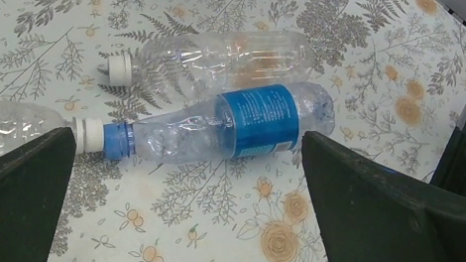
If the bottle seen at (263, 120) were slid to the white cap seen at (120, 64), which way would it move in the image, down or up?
up
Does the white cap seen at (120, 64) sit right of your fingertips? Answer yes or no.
no
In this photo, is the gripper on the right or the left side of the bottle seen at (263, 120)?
left
